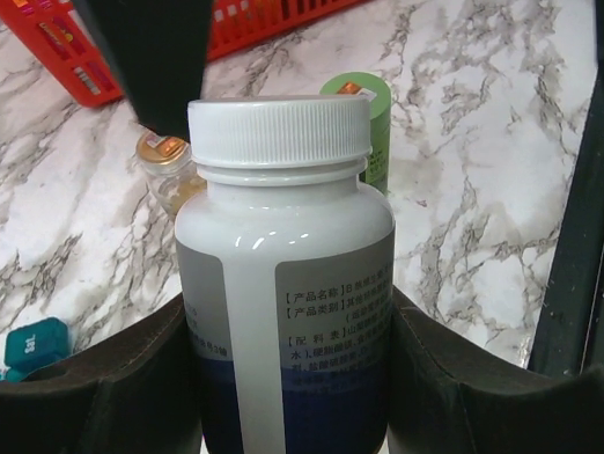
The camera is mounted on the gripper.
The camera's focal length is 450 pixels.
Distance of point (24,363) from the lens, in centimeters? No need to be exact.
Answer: 33 centimeters
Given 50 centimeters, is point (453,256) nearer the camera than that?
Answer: yep
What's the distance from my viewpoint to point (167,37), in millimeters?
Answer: 103 millimeters
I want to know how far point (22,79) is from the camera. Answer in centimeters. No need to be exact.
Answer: 54 centimeters
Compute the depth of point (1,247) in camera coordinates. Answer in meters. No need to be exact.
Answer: 0.41 meters
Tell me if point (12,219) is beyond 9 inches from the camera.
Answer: yep
